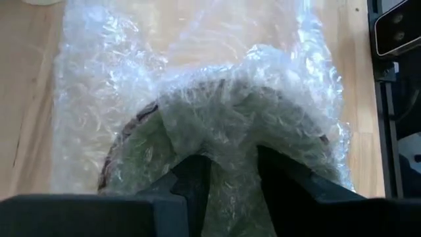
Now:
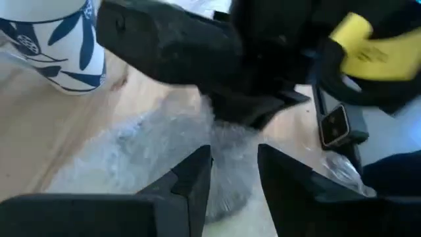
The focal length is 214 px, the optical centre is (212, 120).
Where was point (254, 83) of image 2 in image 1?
moved
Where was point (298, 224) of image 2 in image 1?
on the gripper
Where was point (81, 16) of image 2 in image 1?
out of view
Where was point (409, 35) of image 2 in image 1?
moved
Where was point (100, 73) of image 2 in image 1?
out of view
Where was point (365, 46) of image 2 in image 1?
out of view
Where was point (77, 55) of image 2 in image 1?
out of view
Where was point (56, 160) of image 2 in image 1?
[45, 99]
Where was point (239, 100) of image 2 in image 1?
moved
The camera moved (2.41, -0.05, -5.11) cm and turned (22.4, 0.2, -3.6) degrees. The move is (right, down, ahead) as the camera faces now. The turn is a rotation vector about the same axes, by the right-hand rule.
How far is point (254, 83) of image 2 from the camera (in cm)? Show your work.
Same point in image 1: it moved, so can't triangulate
Depth by eye: about 12.2 cm
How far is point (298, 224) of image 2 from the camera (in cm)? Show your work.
Same point in image 1: it moves with the camera, so can't triangulate
Depth by eye: about 6.8 cm
